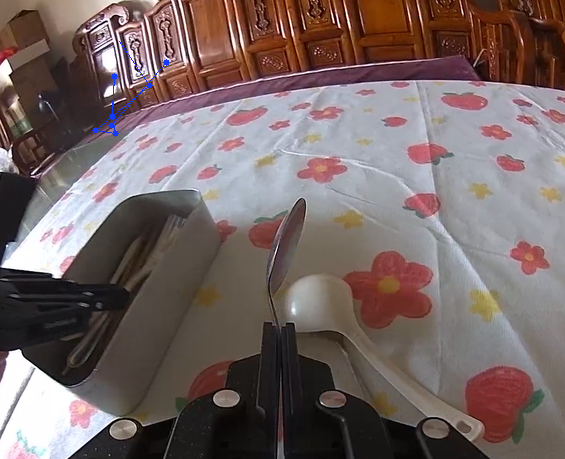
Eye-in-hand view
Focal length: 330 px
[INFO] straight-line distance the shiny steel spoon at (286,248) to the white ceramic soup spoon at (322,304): 0.070m
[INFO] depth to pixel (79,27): 1.359m
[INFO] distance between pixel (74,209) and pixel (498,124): 0.684m
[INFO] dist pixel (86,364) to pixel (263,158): 0.320m
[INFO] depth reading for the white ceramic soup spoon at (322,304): 0.205m
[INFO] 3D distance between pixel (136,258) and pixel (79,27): 1.882m
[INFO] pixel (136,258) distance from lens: 0.327m
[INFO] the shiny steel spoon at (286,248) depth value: 0.152m
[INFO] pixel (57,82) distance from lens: 1.572m
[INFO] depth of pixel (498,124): 0.359m
